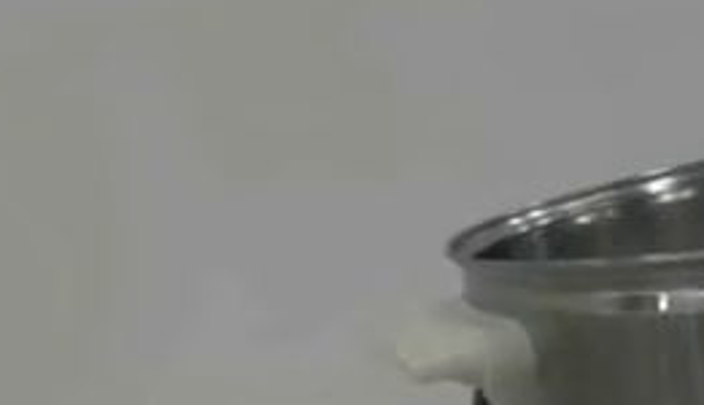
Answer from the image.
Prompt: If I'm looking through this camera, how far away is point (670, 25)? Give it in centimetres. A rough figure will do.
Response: roughly 75 cm

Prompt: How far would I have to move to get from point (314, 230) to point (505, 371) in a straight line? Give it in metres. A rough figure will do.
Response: roughly 0.39 m

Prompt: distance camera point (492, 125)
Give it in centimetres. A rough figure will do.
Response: roughly 73 cm

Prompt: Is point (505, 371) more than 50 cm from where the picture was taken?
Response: nope

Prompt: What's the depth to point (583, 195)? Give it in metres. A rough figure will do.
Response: roughly 0.53 m

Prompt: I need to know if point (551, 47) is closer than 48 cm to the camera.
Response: nope

